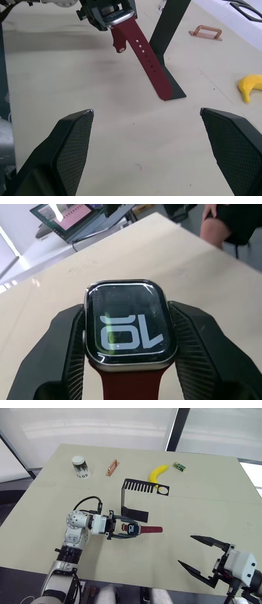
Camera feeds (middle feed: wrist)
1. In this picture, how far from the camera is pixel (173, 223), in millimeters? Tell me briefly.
From the lens, pixel (173, 223) is about 544 mm away.
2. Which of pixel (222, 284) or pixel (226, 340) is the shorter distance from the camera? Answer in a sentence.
In this photo, of pixel (222, 284) and pixel (226, 340), the one closer to the camera is pixel (226, 340).
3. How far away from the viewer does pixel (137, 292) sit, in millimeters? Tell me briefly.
Measured from the camera, pixel (137, 292) is 102 mm away.
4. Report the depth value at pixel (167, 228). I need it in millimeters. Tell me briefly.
The photo places pixel (167, 228) at a depth of 532 mm.
